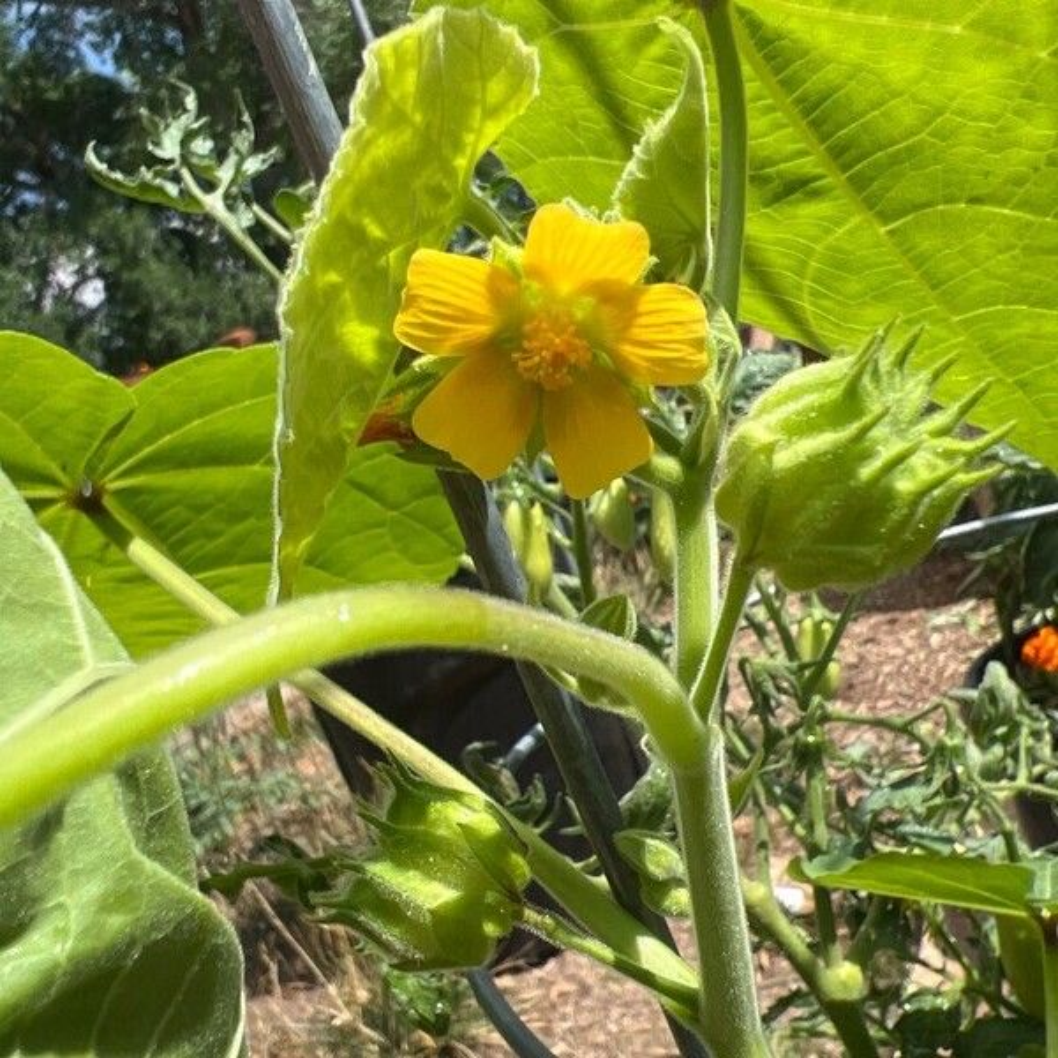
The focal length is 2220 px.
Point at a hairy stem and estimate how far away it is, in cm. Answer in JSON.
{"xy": [408, 752], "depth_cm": 19.3}
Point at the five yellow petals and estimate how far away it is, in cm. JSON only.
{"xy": [549, 350], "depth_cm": 17.4}
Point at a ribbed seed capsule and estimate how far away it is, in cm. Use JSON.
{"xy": [847, 469], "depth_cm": 17.0}
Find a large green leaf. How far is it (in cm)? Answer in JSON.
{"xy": [378, 237], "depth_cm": 16.0}
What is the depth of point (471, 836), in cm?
18.3
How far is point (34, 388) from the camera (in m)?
0.234
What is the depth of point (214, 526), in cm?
25.5
